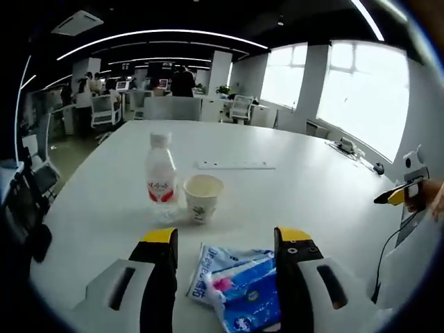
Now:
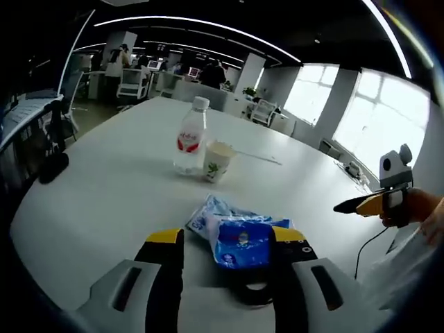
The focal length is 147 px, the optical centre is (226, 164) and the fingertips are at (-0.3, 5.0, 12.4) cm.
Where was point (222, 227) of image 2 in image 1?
[226, 292]
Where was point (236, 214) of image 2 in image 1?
[239, 260]
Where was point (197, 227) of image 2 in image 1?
[199, 296]
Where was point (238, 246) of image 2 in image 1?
[250, 307]
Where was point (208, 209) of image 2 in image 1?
[206, 268]
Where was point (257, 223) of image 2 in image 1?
[265, 277]
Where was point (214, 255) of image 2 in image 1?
[224, 323]
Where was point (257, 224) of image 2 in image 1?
[266, 278]
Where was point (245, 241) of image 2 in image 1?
[256, 297]
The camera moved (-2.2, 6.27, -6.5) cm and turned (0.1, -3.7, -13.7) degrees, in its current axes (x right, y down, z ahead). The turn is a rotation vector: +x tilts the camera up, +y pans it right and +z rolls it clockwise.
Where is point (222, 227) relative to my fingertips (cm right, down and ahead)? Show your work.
Same point in image 1: (226, 292)
Lens distortion: too large to triangulate
Estimated depth ≈ 17.2 cm
Right of the camera ≈ -0.5 cm
Down from the camera ≈ 7.9 cm
From the fingertips = (right, down, depth) - fingertips = (-0.5, 7.9, 17.2) - (-0.3, 5.0, 12.4) = (-0.2, 2.9, 4.8) cm
Between the fingers? no
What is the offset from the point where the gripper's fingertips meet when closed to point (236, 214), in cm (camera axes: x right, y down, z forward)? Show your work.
Same point in image 1: (239, 260)
Lens distortion: too large to triangulate
Estimated depth ≈ 26.9 cm
Right of the camera ≈ 2.0 cm
Down from the camera ≈ 9.4 cm
From the fingertips = (right, down, depth) - fingertips = (2.0, 9.4, 26.9) - (-0.3, 5.0, 12.4) = (2.3, 4.4, 14.5) cm
Between the fingers? no
